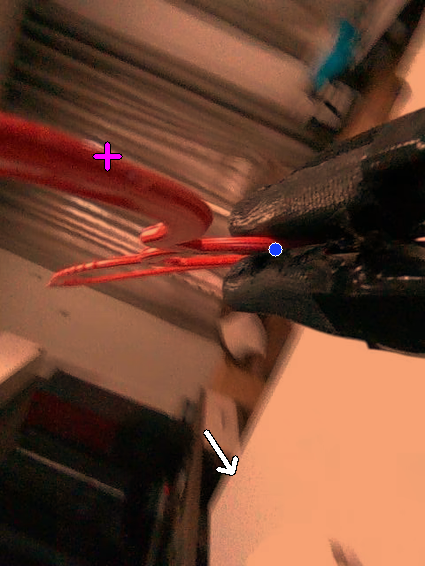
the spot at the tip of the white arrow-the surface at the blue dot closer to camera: surface at the blue dot
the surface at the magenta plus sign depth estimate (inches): 2.5
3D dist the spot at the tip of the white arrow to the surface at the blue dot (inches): 32.8
